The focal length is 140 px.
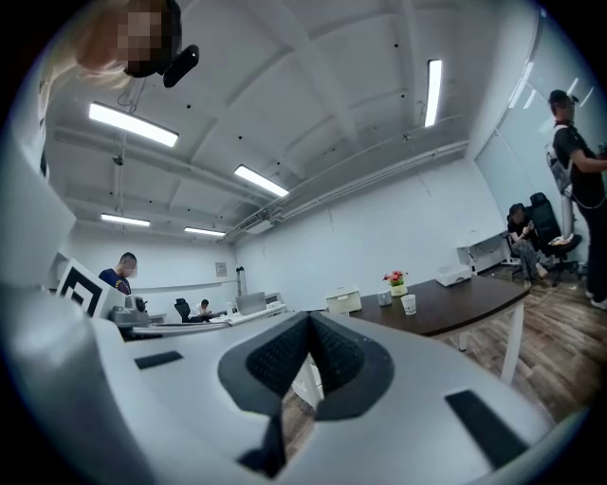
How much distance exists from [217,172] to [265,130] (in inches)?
55.23

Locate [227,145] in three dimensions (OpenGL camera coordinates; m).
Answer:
(-1.567, 1.814, -2.157)

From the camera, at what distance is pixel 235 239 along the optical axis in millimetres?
5573

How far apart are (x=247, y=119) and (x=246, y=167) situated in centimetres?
94.0

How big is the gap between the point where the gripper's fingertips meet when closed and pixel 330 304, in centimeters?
93.4

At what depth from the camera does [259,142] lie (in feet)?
7.767

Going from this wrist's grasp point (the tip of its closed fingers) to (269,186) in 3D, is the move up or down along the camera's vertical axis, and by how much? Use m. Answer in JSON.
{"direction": "up", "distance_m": 1.086}

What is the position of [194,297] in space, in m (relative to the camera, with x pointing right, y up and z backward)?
(-3.728, -1.804, -3.693)

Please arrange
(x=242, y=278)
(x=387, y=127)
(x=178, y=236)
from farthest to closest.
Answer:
(x=242, y=278) → (x=178, y=236) → (x=387, y=127)

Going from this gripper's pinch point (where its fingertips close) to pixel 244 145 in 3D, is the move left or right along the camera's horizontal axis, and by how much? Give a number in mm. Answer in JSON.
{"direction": "left", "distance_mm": 1274}

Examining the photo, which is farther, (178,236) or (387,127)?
(178,236)

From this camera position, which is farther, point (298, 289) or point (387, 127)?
point (298, 289)

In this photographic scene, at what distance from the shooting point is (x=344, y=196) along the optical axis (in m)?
3.567

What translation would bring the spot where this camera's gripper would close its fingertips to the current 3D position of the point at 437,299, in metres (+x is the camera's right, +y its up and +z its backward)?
(0.701, -0.265, -0.492)

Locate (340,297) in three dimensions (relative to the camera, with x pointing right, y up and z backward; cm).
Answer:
(20.7, -38.6, -93.7)

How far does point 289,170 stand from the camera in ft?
10.978

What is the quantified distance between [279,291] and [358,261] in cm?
258.5

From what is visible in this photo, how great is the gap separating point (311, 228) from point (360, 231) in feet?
4.409

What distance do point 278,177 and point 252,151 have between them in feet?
3.435

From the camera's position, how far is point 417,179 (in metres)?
2.688

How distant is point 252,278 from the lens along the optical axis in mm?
4951

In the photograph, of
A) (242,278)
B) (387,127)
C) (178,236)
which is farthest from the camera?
(242,278)

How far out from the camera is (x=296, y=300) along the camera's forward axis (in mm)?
3942

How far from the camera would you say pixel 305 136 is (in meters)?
2.547

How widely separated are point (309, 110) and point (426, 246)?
348.8 centimetres

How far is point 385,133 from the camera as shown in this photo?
258.9cm

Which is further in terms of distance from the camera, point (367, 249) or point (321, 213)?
point (321, 213)
